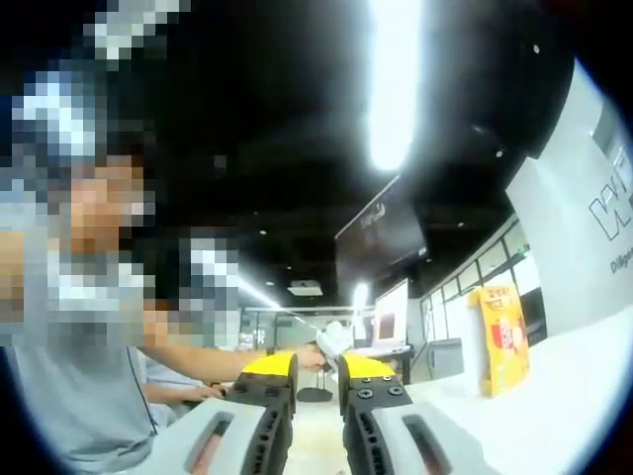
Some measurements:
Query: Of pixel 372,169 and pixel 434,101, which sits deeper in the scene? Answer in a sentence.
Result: Between pixel 372,169 and pixel 434,101, the more distant from the lens is pixel 372,169.
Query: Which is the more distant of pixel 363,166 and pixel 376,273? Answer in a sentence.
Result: Of the pair pixel 363,166 and pixel 376,273, the one farther out is pixel 363,166.
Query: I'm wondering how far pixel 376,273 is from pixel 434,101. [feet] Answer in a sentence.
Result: From pixel 434,101 to pixel 376,273 it is 6.1 feet.
